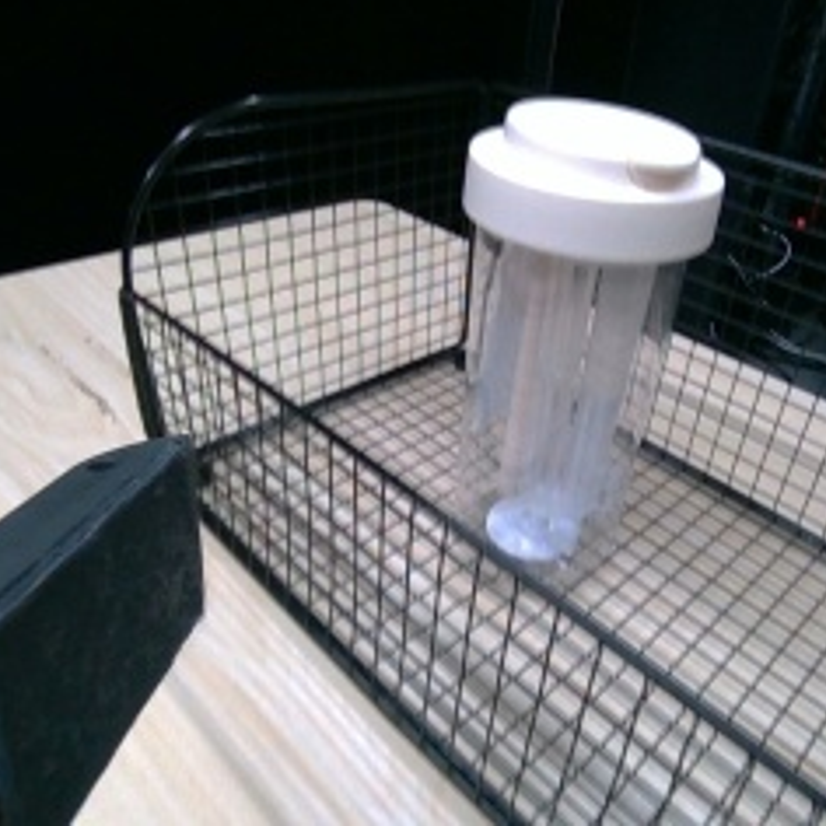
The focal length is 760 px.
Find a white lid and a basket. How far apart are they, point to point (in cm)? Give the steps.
White lid: pixel (593, 187), depth ≈ 22.4 cm
Basket: pixel (747, 677), depth ≈ 29.4 cm
Difference in the image plane ≈ 18.4 cm
Depth difference = 29.4 - 22.4 = 7.0 cm
Distance = √(difference in the image plane² + depth difference²) = √(18.4² + 7.0²) = 19.7 cm
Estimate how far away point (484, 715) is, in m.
0.271
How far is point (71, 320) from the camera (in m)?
0.484
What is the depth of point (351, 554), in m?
0.330
